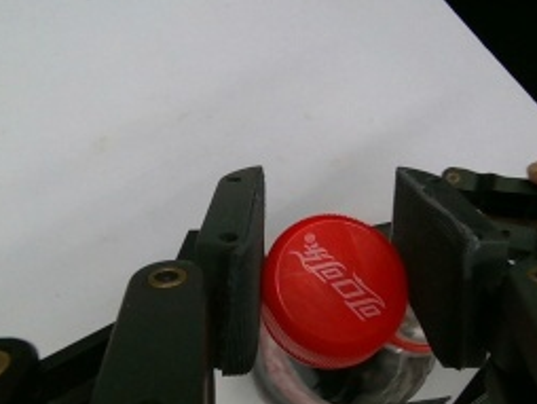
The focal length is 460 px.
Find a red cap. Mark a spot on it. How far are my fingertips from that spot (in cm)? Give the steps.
Where the fingertips would meet: at (339, 211), depth ≈ 11.2 cm
Red cap: at (332, 269), depth ≈ 8.6 cm
Forward = object depth − fingertip depth = 8.6 − 11.2 = -2.6 cm
Right of the fingertips ≈ -0.3 cm
Down from the fingertips ≈ 1.0 cm
Straight-line distance = √(forward² + right² + down²) = √((-2.6)² + (-0.3)² + 1.0²) = 2.8 cm
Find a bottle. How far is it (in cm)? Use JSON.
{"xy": [345, 360], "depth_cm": 8.3}
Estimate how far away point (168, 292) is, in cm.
6.8
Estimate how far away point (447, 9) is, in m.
0.479
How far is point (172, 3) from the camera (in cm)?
35.1
